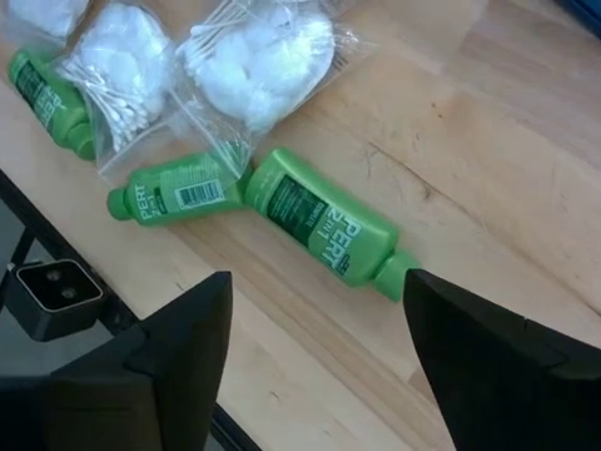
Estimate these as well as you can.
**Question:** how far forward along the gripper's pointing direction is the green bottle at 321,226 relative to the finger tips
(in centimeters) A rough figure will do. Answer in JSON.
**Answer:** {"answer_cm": 9}

